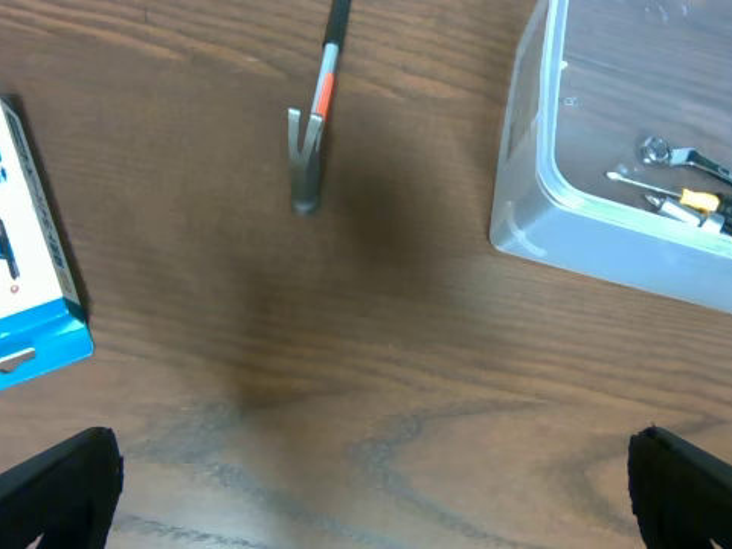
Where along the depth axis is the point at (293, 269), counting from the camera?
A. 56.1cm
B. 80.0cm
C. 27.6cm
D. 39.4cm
C
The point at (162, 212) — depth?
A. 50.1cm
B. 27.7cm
B
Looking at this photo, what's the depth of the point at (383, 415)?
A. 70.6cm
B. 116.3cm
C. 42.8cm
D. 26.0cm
D
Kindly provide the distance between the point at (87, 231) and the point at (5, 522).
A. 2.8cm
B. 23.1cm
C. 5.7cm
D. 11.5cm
B
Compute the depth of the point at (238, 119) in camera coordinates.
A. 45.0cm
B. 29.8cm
B
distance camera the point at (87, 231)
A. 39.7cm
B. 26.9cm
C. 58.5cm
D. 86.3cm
B
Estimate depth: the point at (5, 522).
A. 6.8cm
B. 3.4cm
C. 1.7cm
A
